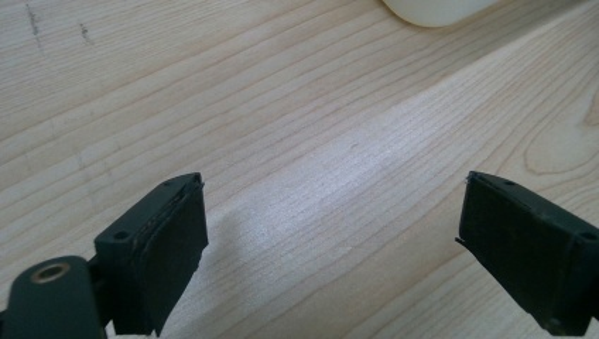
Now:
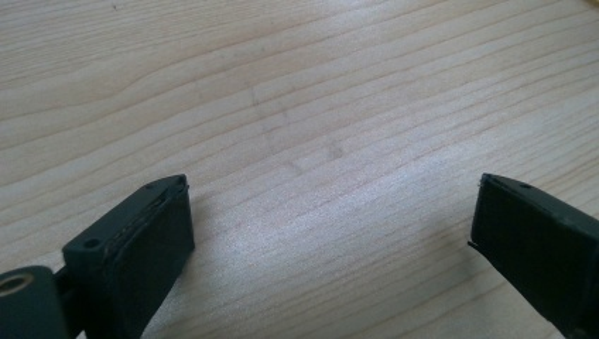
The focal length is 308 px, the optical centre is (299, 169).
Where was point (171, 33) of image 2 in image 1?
[2, 109]
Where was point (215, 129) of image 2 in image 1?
[42, 198]
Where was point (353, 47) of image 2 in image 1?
[178, 97]
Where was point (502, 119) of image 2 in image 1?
[313, 146]
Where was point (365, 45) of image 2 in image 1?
[189, 94]
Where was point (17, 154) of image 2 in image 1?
out of view
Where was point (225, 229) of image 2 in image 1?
hidden
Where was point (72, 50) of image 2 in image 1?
out of view
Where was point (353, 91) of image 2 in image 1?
[175, 141]
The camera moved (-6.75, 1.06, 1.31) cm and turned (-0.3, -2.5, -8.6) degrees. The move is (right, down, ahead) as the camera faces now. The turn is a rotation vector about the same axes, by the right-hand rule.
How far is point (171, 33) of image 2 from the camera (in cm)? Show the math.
Same point in image 1: (2, 109)
Lens distortion: small
Without the rotation = (2, 109) rotated by (0.3, 2.5, 8.6) degrees = (38, 69)
Parallax in x = 38 − 171 = -133 px
Pixels from centre = 38 − 299 = -261 px
Depth = (focal length × move right − pixels from centre × move ahead) ÷ parallax = (308 × (-6.75) − (-261) × 1.31) ÷ (-133) = (-2079 − (-341.91)) ÷ (-133) = -1737.09 ÷ (-133) = 13.1 cm
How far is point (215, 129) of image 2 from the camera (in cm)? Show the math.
Same point in image 1: (42, 198)
Lens distortion: small
Without the rotation = (42, 198) rotated by (0.3, 2.5, 8.6) degrees = (63, 159)
Parallax in x = 63 − 215 = -152 px
Pixels from centre = 63 − 299 = -236 px
Depth = (focal length × move right − pixels from centre × move ahead) ÷ parallax = (308 × (-6.75) − (-236) × 1.31) ÷ (-152) = (-2079 − (-309.16)) ÷ (-152) = -1769.84 ÷ (-152) = 11.6 cm
